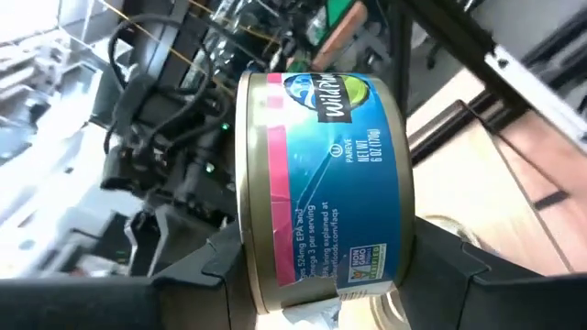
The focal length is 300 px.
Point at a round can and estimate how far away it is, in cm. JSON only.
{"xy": [323, 164], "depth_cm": 7.7}
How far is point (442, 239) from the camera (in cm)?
7.5
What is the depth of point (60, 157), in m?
3.902
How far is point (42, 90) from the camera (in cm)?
366.2
